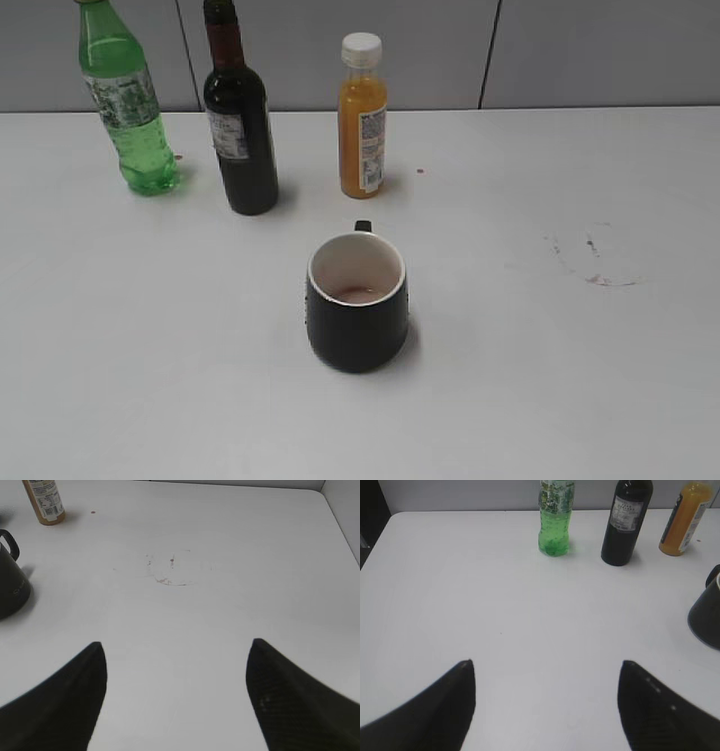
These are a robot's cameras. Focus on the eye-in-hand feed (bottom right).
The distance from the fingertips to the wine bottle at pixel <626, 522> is 39.1 centimetres.
